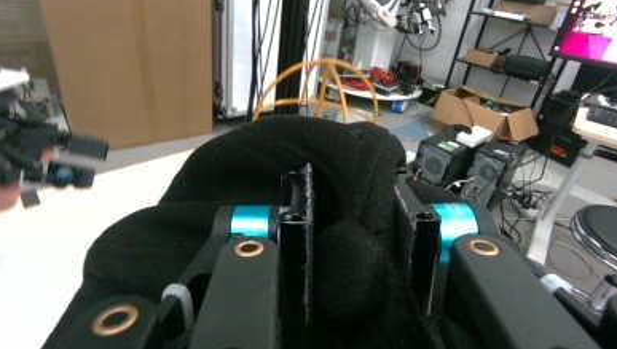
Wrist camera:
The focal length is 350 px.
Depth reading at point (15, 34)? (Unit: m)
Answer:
1.70
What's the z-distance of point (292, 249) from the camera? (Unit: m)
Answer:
0.08
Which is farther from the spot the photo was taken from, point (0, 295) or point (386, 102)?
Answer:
point (386, 102)
